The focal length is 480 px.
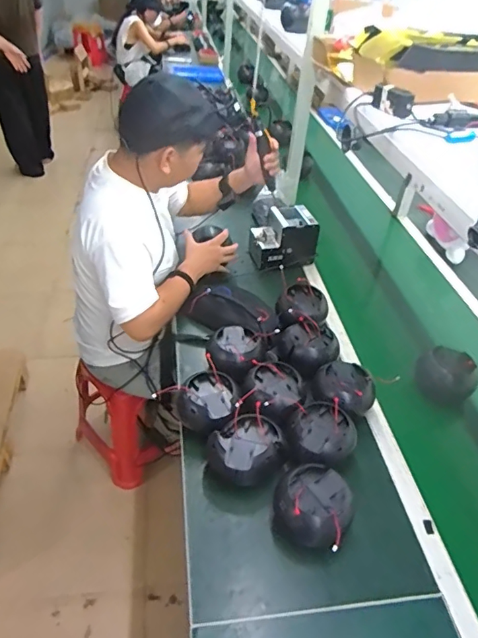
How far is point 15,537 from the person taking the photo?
4.860 ft

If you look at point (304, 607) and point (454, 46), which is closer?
point (304, 607)

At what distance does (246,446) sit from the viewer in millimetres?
857

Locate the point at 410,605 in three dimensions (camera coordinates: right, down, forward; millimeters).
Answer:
(263, 439, 731)

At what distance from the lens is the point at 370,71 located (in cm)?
116.9

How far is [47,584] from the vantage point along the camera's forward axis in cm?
137.3

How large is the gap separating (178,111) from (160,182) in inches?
6.71

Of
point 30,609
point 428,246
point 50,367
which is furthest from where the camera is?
point 50,367

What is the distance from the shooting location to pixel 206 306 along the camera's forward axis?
1209mm

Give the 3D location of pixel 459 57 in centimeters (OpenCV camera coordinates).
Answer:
(49.1, -58.2, 106.1)

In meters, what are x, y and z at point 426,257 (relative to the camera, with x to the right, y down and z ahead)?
(0.658, -0.215, 1.678)

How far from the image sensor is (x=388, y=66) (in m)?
1.082

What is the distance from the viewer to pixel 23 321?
2.381 m

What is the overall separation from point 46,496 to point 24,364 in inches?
21.27

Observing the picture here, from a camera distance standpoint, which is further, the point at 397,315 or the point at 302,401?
the point at 397,315

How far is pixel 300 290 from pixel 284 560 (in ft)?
2.111

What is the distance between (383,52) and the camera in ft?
3.524

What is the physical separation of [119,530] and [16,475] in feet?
1.419

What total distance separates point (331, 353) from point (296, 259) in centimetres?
43.7

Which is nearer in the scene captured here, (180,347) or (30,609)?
(180,347)

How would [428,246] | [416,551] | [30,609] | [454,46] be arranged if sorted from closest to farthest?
[416,551] → [454,46] → [30,609] → [428,246]

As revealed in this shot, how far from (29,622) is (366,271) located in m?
1.580

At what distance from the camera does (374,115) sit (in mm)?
1057
